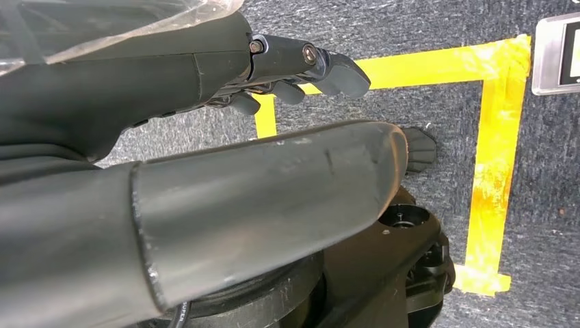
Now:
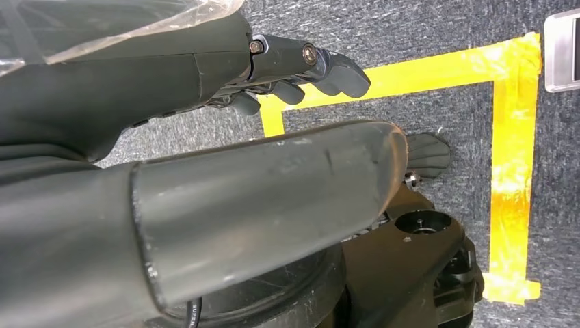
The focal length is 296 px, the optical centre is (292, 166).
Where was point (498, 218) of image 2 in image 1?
[477, 214]
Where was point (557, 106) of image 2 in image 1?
[542, 109]
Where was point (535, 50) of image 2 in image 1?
[525, 52]
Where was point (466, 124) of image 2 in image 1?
[454, 121]
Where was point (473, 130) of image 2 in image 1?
[460, 128]
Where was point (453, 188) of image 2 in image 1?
[437, 183]
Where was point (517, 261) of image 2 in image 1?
[491, 255]
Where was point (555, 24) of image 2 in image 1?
[547, 28]
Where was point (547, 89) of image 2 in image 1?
[533, 91]
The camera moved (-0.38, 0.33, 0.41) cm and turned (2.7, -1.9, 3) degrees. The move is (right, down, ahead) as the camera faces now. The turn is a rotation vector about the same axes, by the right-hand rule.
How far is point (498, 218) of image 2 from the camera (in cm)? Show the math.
In image 1: (477, 214)
Lens distortion: small
With the camera's turn undone = (477, 214) rotated by (-2.7, 1.9, -3) degrees = (495, 219)
Disparity in x = 495 − 498 = -3 px, too small to triangulate
Depth ≈ 57.0 cm
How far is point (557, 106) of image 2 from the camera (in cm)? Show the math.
In image 1: (542, 109)
Lens distortion: small
With the camera's turn undone = (542, 109) rotated by (-2.7, 1.9, -3) degrees = (554, 108)
Disparity in x = 554 − 557 = -3 px, too small to triangulate
Depth ≈ 48.5 cm
